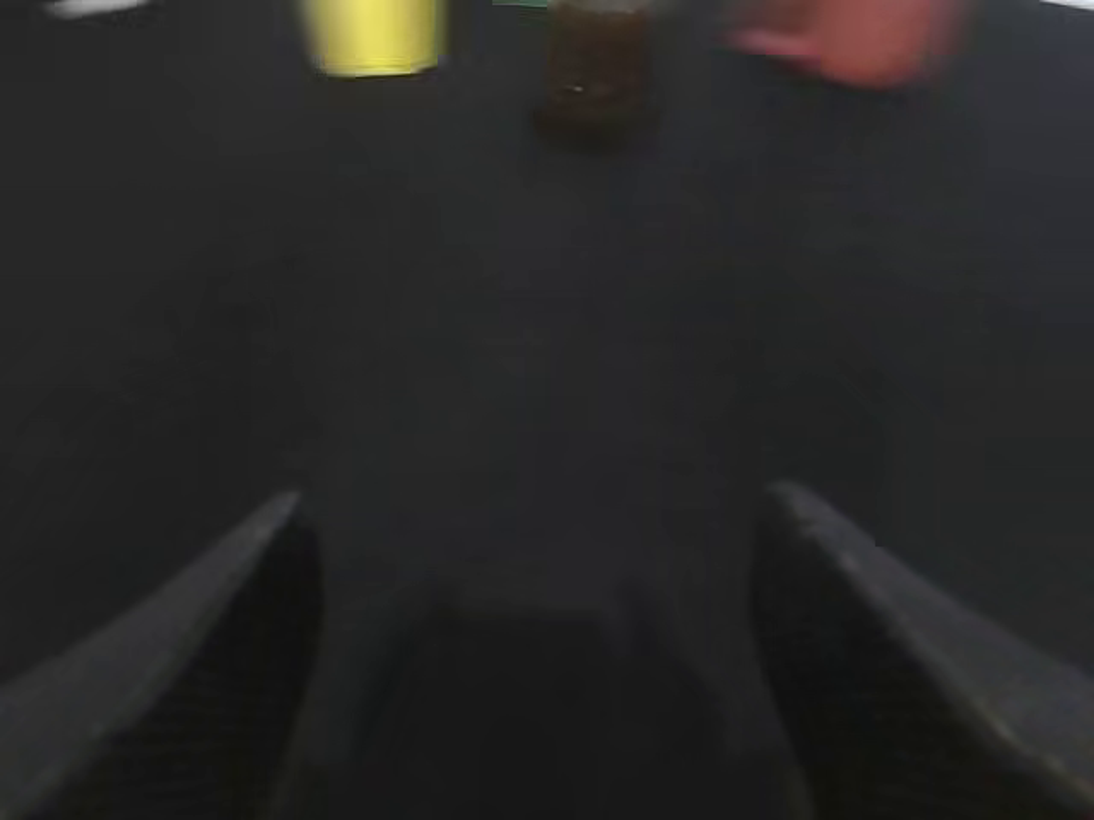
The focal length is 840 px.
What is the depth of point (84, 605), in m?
0.26
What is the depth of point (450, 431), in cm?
30.2
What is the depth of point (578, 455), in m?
0.30
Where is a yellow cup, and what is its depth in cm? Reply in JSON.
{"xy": [371, 33], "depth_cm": 43.3}
